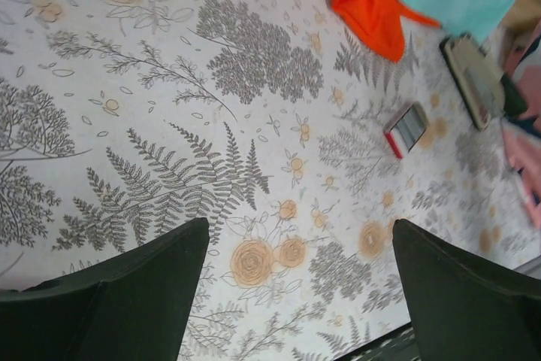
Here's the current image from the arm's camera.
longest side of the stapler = 13.6 cm
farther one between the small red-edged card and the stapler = the stapler
